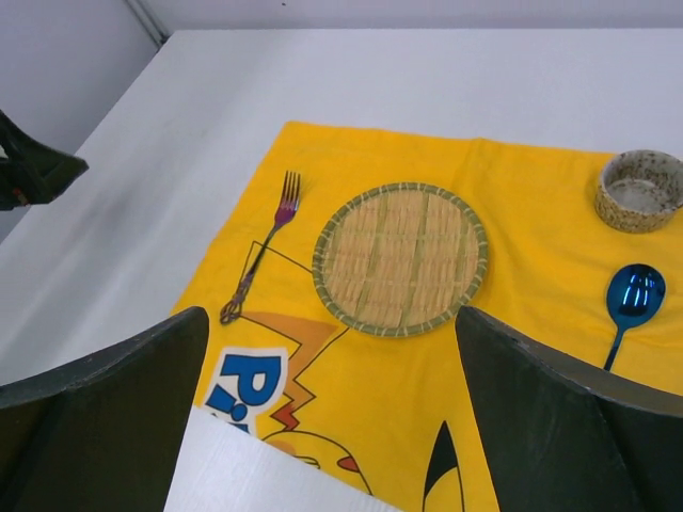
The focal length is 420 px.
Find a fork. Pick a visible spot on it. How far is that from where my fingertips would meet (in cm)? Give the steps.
Where the fingertips would meet: pixel (330, 316), depth ≈ 14.9 cm
Fork: pixel (285, 212), depth ≈ 51.9 cm
Ahead = object depth - fingertip depth = 51.9 - 14.9 = 37.0 cm
Right of the fingertips ≈ -6.5 cm
Down from the fingertips ≈ -7.8 cm
Distance = sqrt(ahead^2 + right^2 + down^2) = sqrt(37.0^2 + (-6.5)^2 + (-7.8)^2) = 38.4 cm
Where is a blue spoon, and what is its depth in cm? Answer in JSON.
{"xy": [636, 290], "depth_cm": 33.8}
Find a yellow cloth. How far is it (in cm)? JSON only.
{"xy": [361, 402], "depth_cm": 38.0}
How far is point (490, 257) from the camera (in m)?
0.41
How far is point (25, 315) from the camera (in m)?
0.57
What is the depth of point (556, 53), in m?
0.52
